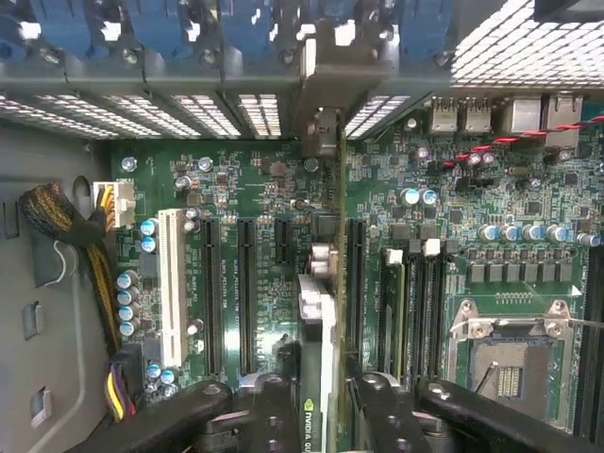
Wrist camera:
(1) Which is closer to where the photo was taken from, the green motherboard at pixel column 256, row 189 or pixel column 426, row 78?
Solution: Pixel column 426, row 78 is closer.
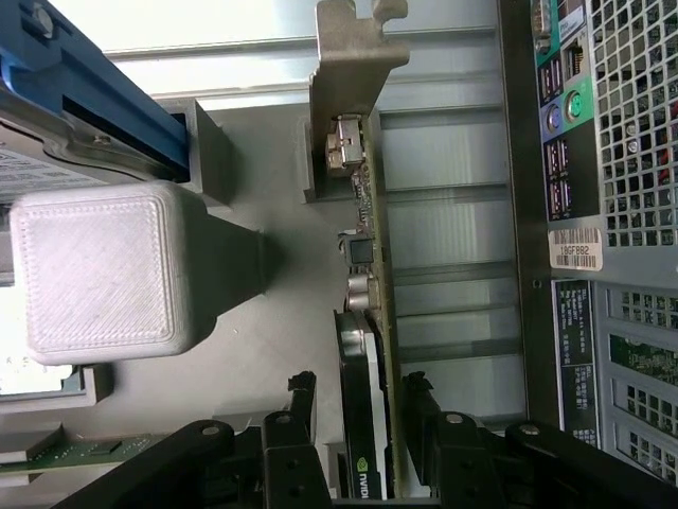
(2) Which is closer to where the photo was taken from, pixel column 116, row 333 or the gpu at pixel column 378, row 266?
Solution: Pixel column 116, row 333 is closer.
